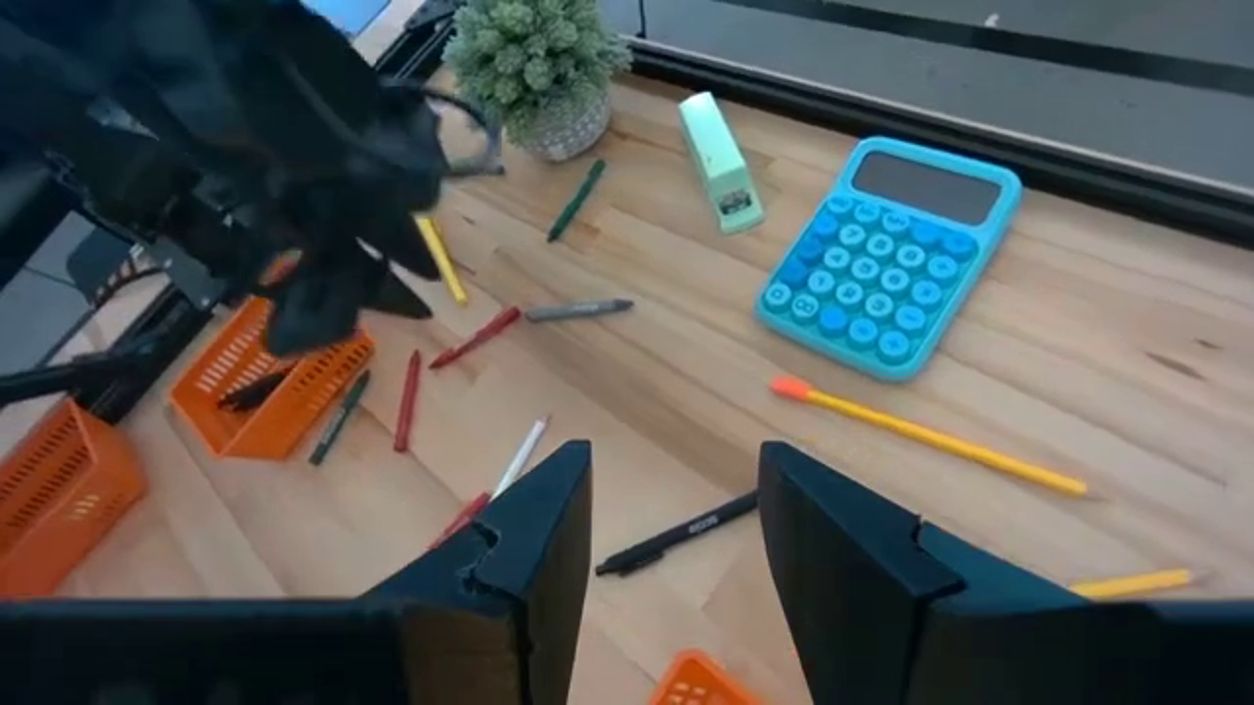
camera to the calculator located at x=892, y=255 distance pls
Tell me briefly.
Somewhere near 39.8 cm.
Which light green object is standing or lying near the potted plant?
A mint green stapler is next to the potted plant.
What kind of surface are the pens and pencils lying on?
A light wooden tabletop
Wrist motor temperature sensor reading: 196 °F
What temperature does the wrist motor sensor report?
196 °F
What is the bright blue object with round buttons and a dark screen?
It is a calculator.
